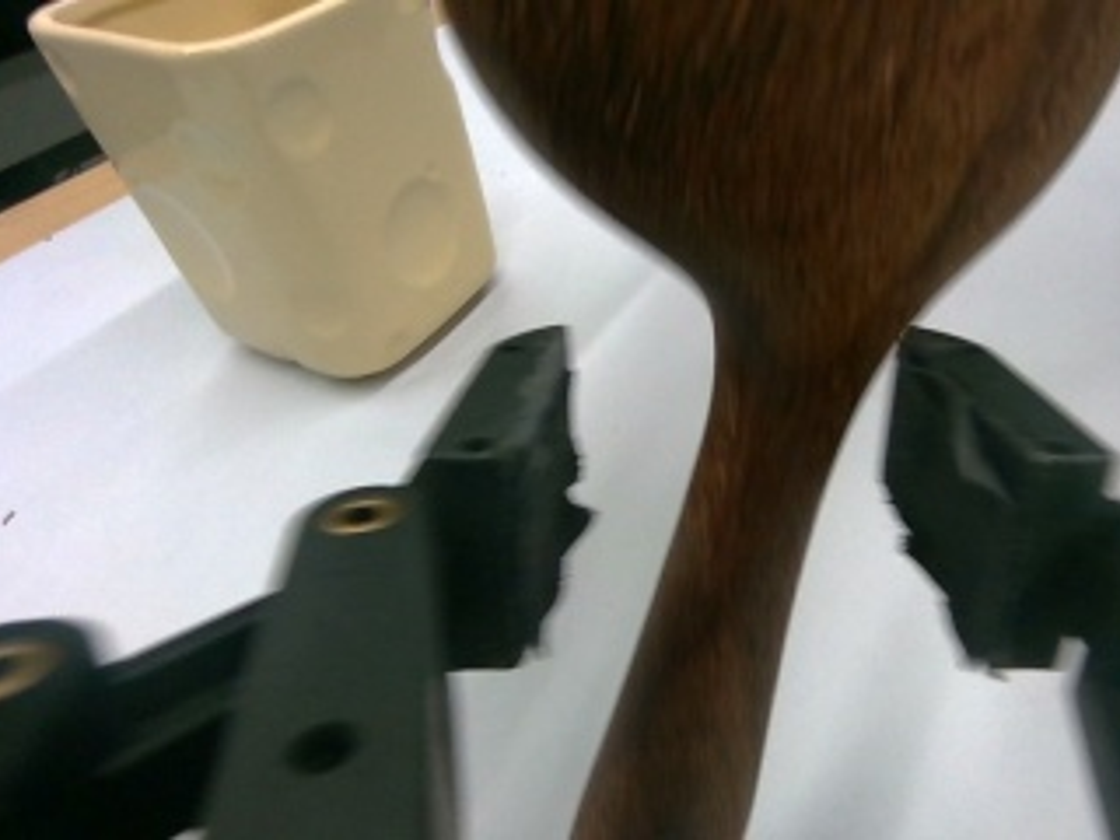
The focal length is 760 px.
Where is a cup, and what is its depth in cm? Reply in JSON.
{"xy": [267, 106], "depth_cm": 18.1}
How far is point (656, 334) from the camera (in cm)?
26.0
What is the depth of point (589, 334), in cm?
26.2
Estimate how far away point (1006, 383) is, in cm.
9.0
